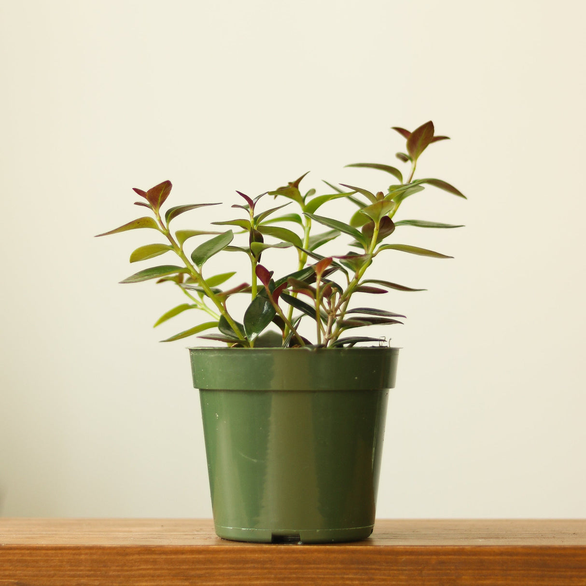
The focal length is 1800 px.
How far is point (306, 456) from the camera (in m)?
0.846
